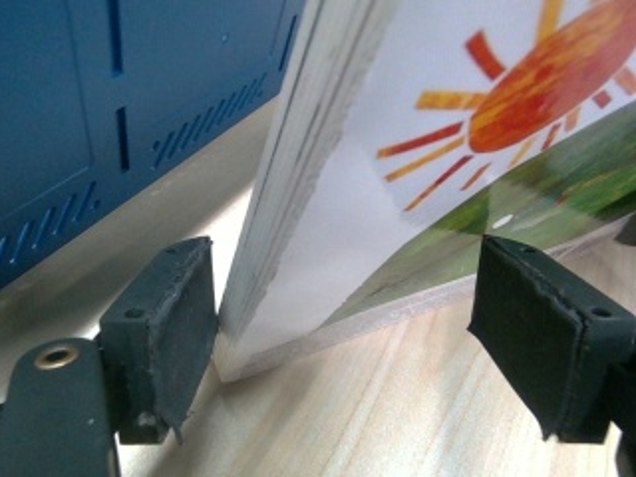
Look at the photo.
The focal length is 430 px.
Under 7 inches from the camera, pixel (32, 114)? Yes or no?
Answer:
yes
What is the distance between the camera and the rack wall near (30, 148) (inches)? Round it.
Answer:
about 4 inches
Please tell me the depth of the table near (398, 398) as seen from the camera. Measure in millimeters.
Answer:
about 141 millimeters
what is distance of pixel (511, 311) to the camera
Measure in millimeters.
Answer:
about 87 millimeters
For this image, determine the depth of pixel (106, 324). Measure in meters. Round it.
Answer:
about 0.06 meters
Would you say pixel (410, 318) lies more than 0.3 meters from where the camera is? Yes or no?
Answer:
no
